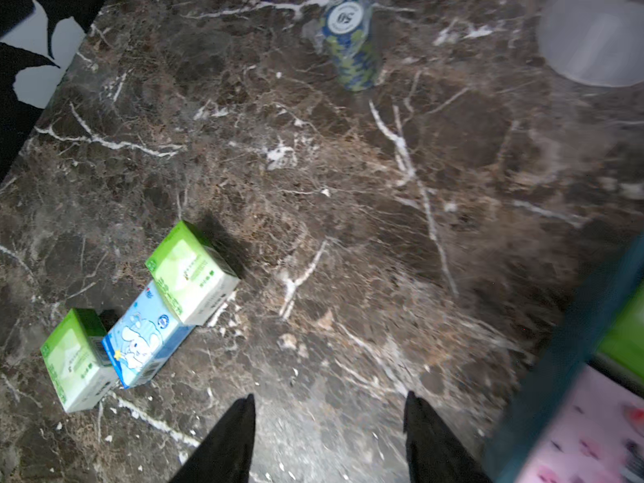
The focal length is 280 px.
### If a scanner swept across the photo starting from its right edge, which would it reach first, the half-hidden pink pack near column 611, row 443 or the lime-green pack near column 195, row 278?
The half-hidden pink pack

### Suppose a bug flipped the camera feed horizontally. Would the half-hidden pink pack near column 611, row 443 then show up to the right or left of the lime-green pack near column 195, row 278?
Left

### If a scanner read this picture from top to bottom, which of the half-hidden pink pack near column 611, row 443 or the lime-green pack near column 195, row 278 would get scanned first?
The lime-green pack

